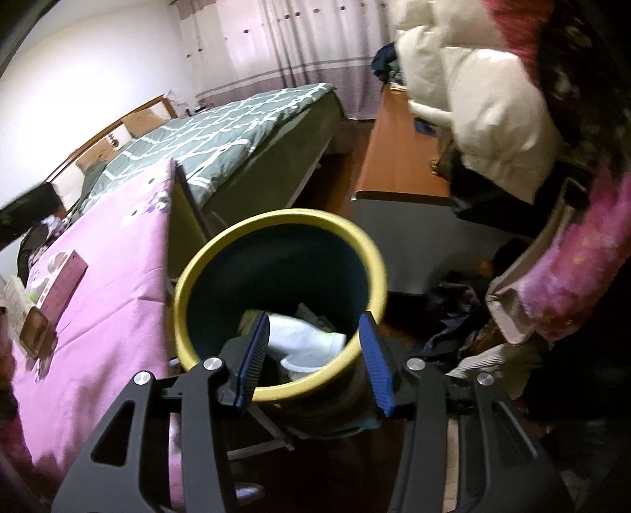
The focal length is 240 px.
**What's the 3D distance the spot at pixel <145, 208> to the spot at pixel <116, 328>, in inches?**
9.0 in

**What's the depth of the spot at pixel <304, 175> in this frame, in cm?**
128.3 cm

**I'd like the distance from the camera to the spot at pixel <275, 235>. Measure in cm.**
32.3 cm

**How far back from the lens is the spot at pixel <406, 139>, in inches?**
27.5 in

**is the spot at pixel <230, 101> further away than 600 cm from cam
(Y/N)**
N

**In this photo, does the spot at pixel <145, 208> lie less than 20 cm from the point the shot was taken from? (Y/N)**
N

